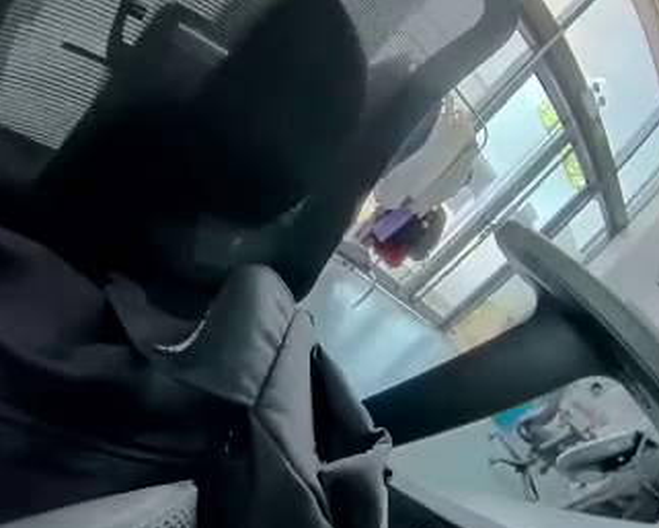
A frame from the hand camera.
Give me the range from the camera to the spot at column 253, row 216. The distance between the lens and the spot at column 253, row 216 is 0.323 m.
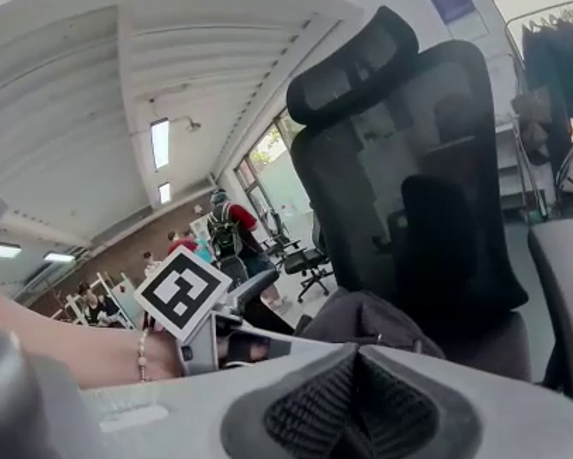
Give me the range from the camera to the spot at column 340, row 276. The distance between the lens and the spot at column 340, row 276 is 0.603 m.
